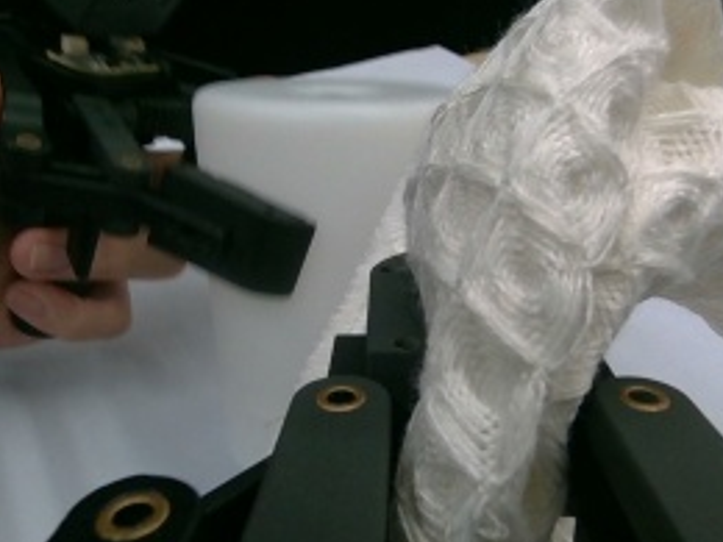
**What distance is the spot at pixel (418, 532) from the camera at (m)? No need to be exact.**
0.07

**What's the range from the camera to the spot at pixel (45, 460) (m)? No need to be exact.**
0.25

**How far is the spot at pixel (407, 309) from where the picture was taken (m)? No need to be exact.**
0.09

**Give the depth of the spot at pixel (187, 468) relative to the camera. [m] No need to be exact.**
0.25

